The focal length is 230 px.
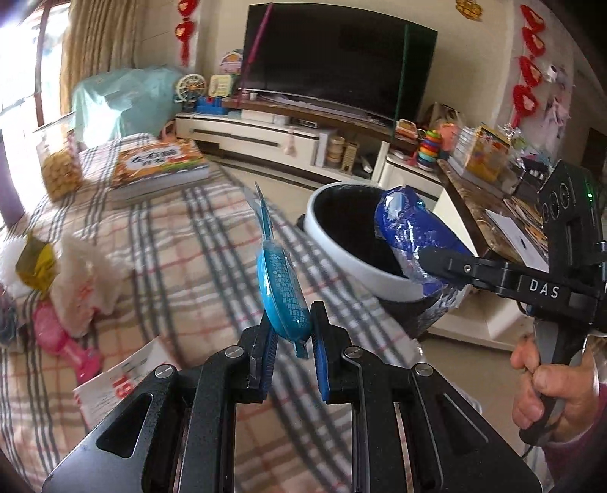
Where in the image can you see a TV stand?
[284, 140]

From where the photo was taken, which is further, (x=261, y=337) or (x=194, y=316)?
(x=194, y=316)

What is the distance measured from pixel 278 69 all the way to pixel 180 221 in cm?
149.2

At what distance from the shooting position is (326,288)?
8.18 inches

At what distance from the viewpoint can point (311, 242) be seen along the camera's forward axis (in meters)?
0.230

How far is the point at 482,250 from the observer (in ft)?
1.451

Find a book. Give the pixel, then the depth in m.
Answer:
[159,166], 0.311 m

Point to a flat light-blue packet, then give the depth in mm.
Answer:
[282,291], 93 mm

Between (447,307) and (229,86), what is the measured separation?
71.23 inches

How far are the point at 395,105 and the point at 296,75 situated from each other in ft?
2.131

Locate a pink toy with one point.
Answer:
(57,334)

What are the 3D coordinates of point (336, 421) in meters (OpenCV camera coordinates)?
(0.031, 0.119, 0.128)

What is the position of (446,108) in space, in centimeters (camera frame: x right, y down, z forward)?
(99.2, -91.0, 105.4)

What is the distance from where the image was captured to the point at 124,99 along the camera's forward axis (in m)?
1.129

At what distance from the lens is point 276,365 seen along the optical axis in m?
0.154

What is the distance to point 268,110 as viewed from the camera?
1.262 meters

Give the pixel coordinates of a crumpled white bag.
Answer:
(85, 280)

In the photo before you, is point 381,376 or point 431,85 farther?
point 431,85

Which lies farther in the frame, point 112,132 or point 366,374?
point 112,132

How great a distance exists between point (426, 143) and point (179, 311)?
4.490ft

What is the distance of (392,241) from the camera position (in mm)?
184

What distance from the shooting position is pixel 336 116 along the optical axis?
1.187 meters

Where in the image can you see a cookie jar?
(58, 166)
